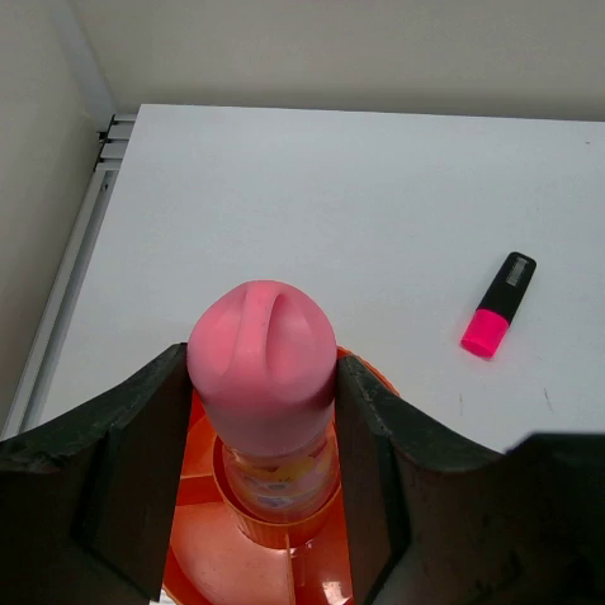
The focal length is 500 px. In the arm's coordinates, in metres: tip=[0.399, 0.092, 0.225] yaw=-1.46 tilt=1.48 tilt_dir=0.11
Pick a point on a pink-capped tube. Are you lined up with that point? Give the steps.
Pink-capped tube: at (261, 349)
Going straight down, the gripper lands at: (262, 364)
Gap right in the picture ≈ 0.002 m
Gap up in the picture ≈ -0.010 m, ignoring height (the point only appears above the landing spot because of the viewpoint)
Picture right, in the arm's axes = (cos(yaw), sin(yaw)) = (cos(-1.46), sin(-1.46)) = (0.111, -0.994)
Picture up, in the arm's axes = (-sin(yaw), cos(yaw)) = (0.994, 0.111)
Move = gap right × picture right + gap up × picture up = 0.002 × (0.111, -0.994) + (-0.010) × (0.994, 0.111) = (-0.010, -0.003) m
Goal = tip + move = (0.399, 0.092) + (-0.010, -0.003) = (0.389, 0.089) m
Distance to move = √((-0.010)² + (-0.003)²) = 0.010 m
Lined up (within 0.02 m)? 0.010 < 0.02, so yes
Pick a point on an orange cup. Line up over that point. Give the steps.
Orange cup: at (209, 559)
Going straight down, the gripper lands at: (262, 364)
Gap right in the picture ≈ -0.036 m
Gap up in the picture ≈ -0.030 m
Picture right, in the arm's axes = (cos(yaw), sin(yaw)) = (cos(-1.46), sin(-1.46)) = (0.111, -0.994)
Picture up, in the arm's axes = (-sin(yaw), cos(yaw)) = (0.994, 0.111)
Move = gap right × picture right + gap up × picture up = -0.036 × (0.111, -0.994) + (-0.030) × (0.994, 0.111) = (-0.034, 0.032) m
Goal = tip + move = (0.399, 0.092) + (-0.034, 0.032) = (0.365, 0.124) m
Distance to move = √((-0.034)² + 0.032²) = 0.047 m
Lined up before the move (within 0.02 m)? 0.047 ≥ 0.02, so no
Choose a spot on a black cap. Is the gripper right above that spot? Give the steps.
Black cap: at (499, 305)
Going straight down, the gripper lands at: (262, 364)
Gap right in the picture ≈ 0.173 m
Gap up in the picture ≈ 0.151 m
Picture right, in the arm's axes = (cos(yaw), sin(yaw)) = (cos(-1.46), sin(-1.46)) = (0.111, -0.994)
Picture up, in the arm's axes = (-sin(yaw), cos(yaw)) = (0.994, 0.111)
Move = gap right × picture right + gap up × picture up = 0.173 × (0.111, -0.994) + 0.151 × (0.994, 0.111) = (0.169, -0.155) m
Goal = tip + move = (0.399, 0.092) + (0.169, -0.155) = (0.568, -0.063) m
Distance to move = √(0.169² + (-0.155)²) = 0.229 m
Lined up (within 0.02 m)? 0.229 ≥ 0.02, so no
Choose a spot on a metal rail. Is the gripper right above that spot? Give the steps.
Metal rail: at (66, 292)
Going straight down, the gripper lands at: (262, 364)
Gap right in the picture ≈ -0.186 m
Gap up in the picture ≈ 0.186 m
Picture right, in the arm's axes = (cos(yaw), sin(yaw)) = (cos(-1.46), sin(-1.46)) = (0.111, -0.994)
Picture up, in the arm's axes = (-sin(yaw), cos(yaw)) = (0.994, 0.111)
Move = gap right × picture right + gap up × picture up = -0.186 × (0.111, -0.994) + 0.186 × (0.994, 0.111) = (0.164, 0.206) m
Goal = tip + move = (0.399, 0.092) + (0.164, 0.206) = (0.563, 0.298) m
Distance to move = √(0.164² + 0.206²) = 0.263 m
Lined up (within 0.02 m)? 0.263 ≥ 0.02, so no
